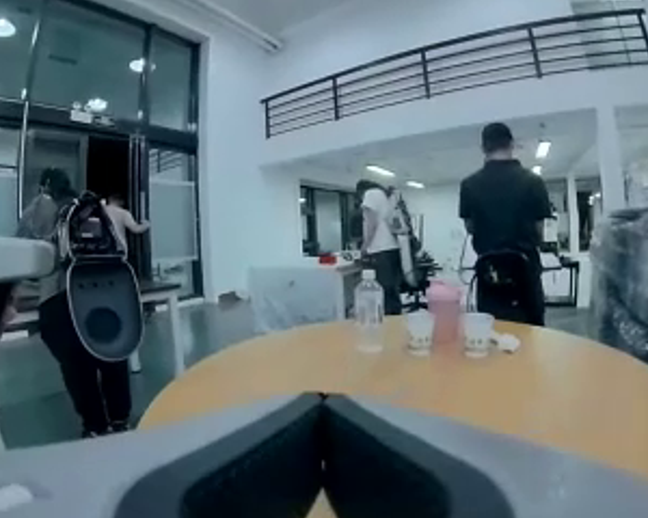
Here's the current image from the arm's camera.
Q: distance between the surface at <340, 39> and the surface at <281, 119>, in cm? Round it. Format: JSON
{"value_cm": 174}
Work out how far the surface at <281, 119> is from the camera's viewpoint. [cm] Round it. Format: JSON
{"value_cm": 551}
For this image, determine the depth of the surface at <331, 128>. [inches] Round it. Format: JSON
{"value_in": 196}
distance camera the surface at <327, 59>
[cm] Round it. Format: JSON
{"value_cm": 499}
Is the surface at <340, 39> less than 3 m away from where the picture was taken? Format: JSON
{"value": false}
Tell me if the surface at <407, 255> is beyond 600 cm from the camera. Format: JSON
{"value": false}
